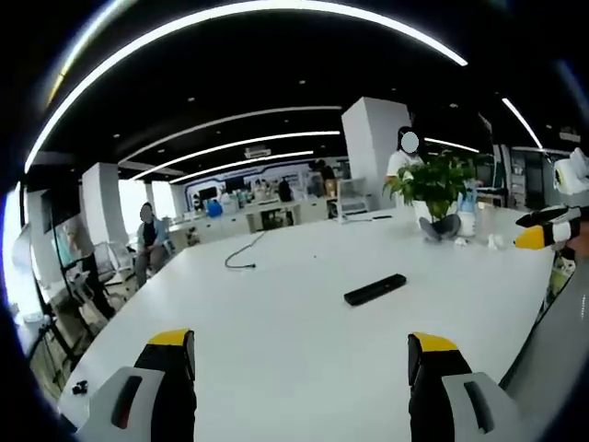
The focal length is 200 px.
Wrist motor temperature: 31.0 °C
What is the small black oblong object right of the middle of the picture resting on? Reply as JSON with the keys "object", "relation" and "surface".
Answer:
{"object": "black oblong object", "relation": "on", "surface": "white table"}
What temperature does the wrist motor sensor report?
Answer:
31.0 °C
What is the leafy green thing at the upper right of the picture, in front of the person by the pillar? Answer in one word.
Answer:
Plant
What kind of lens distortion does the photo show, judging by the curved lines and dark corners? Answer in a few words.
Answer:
Strong fisheye distortion
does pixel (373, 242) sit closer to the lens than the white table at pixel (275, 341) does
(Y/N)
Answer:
N
